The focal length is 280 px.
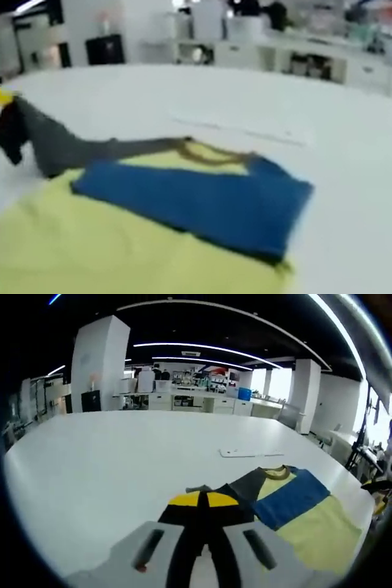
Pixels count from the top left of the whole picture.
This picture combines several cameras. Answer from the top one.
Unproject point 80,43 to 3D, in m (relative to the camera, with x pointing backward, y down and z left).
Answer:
(-2.922, -1.273, 1.319)

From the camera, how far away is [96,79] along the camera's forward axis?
1105 mm

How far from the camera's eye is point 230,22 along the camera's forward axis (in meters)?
2.32

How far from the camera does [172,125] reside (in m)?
0.57

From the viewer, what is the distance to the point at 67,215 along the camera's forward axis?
12.25 inches

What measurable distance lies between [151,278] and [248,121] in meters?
0.42

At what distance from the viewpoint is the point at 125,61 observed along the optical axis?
2764 mm

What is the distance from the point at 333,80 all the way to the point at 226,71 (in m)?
4.12

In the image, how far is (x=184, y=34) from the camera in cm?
262.3

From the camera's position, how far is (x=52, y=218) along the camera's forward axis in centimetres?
30.7

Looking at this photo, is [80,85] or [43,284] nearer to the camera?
[43,284]

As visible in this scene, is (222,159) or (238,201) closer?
(238,201)

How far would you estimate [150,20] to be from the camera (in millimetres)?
2915

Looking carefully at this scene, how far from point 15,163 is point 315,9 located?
20.650ft

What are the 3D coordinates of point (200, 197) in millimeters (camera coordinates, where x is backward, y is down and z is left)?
(-337, 62, -5)

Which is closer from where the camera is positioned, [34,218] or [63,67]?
[34,218]

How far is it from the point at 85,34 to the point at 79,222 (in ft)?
10.21
